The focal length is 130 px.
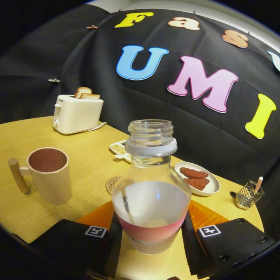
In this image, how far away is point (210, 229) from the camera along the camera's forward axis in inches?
2.20

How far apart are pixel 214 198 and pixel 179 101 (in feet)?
1.761

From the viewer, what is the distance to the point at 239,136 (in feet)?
1.747

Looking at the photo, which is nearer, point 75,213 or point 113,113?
point 75,213

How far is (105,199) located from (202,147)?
57.1 centimetres

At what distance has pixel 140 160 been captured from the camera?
8.0 centimetres

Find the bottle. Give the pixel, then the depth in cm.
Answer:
[150,186], 7.9 cm

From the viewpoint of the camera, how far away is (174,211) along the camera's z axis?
0.241 feet

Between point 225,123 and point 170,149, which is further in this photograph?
point 225,123

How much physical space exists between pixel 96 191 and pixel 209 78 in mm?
732

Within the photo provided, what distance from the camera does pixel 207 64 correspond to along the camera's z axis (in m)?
0.506

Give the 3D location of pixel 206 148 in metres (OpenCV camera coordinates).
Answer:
(0.352, 0.051, 0.612)

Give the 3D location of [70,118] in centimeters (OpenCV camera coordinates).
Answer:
(-27.2, -9.5, 43.3)

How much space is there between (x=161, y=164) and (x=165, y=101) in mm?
621

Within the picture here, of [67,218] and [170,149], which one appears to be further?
[67,218]

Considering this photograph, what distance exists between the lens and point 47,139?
393mm

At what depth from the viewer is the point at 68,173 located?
17.5 centimetres

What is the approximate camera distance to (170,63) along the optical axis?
57.5cm

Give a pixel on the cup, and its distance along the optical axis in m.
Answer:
(48,175), 0.140 m
